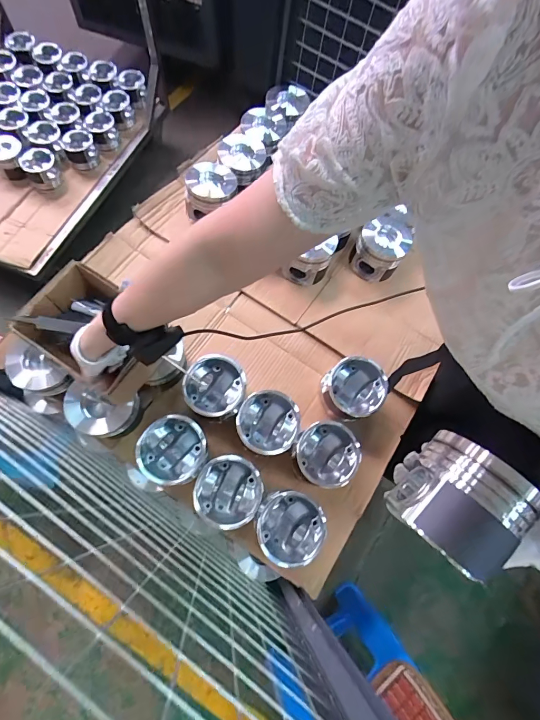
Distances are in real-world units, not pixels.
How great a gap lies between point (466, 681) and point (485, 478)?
126.7cm

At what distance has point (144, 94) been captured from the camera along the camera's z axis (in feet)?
5.125

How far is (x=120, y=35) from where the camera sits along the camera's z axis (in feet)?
5.705

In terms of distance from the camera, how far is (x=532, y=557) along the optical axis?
1.195ft

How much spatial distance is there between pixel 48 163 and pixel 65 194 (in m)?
0.112

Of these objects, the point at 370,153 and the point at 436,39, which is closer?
the point at 436,39

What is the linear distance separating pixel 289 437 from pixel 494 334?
41.6 centimetres

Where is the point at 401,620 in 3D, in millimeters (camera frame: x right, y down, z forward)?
(408, 811, 1135)

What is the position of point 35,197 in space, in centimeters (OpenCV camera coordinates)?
(-88.6, -61.5, 137.8)

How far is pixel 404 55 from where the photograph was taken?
7.97 inches

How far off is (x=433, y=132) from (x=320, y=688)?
54.0cm

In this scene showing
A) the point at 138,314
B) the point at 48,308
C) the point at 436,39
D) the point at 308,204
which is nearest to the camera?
the point at 436,39

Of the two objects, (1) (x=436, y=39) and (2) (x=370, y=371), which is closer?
(1) (x=436, y=39)

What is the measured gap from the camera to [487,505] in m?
0.334

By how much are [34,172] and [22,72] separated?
554 millimetres

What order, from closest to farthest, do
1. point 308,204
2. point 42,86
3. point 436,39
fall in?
1. point 436,39
2. point 308,204
3. point 42,86

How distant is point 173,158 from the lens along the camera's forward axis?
1863mm

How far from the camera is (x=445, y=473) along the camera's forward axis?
35.5 cm

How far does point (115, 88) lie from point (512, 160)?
1848mm

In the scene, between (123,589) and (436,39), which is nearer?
(436,39)

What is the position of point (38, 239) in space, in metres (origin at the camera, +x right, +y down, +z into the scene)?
(-0.835, -0.435, 1.316)

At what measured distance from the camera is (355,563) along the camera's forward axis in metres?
1.183

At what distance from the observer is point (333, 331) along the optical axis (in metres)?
0.805
